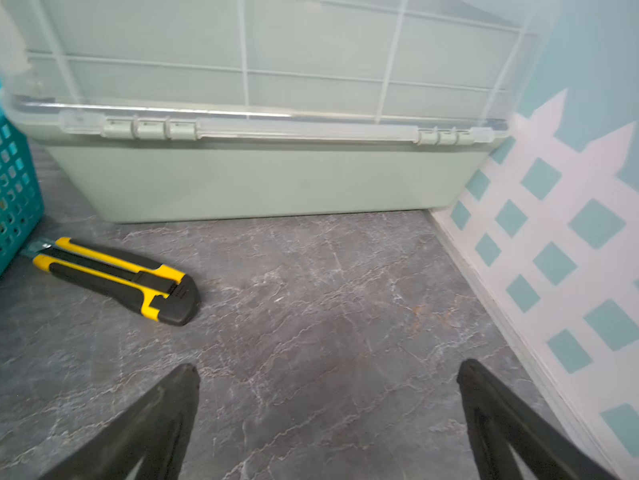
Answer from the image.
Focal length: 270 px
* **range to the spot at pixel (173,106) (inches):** 7.8
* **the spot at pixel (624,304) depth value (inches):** 8.1
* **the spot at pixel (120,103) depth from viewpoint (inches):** 7.5
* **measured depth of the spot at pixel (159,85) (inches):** 7.5
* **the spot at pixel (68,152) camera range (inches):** 7.9
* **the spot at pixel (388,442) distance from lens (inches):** 7.1
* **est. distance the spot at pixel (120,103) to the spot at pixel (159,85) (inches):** 1.2
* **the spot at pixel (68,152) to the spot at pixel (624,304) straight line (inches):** 17.4
